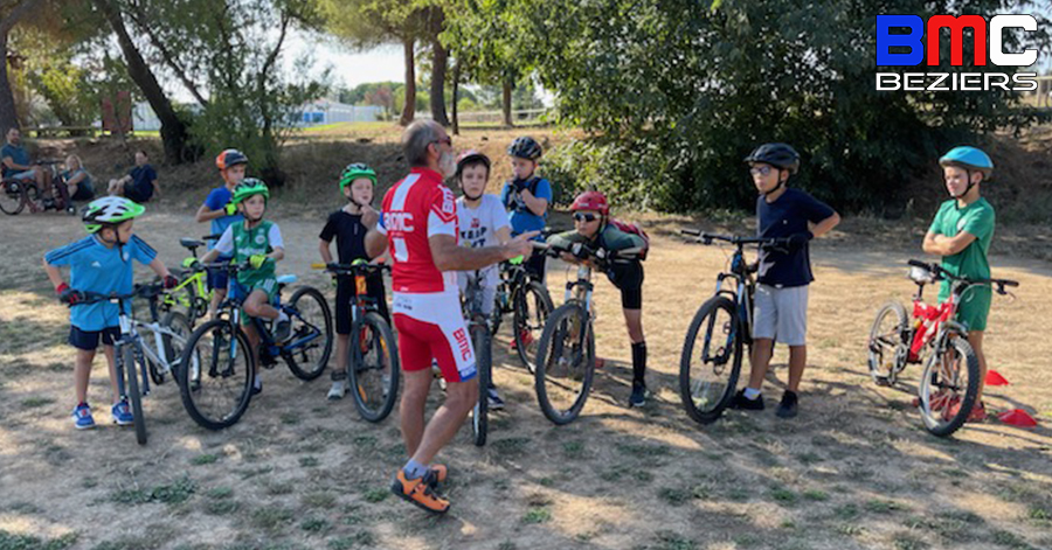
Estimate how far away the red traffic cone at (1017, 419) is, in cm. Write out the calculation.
Opposite edges: (997, 418), (1035, 418)
Real size ≈ 25.9 cm
Apparent size = 1035 - 997 = 38 px
Focal length ≈ 870 px
Distance = focal length · real size / apparent size = 870 · 25.9 / 38 = 593.0 cm
